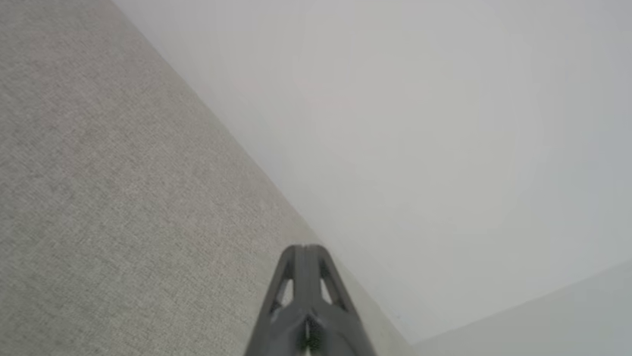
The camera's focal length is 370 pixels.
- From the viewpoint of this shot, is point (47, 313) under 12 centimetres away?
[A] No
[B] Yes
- [A] No
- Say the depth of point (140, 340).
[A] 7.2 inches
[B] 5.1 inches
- [A] 7.2 inches
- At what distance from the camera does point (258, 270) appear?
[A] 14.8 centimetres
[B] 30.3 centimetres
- [B] 30.3 centimetres
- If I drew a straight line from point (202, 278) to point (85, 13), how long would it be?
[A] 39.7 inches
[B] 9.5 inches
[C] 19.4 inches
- [B] 9.5 inches
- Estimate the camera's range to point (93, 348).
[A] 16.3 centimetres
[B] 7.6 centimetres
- [A] 16.3 centimetres
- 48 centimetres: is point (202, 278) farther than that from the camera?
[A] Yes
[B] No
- [B] No
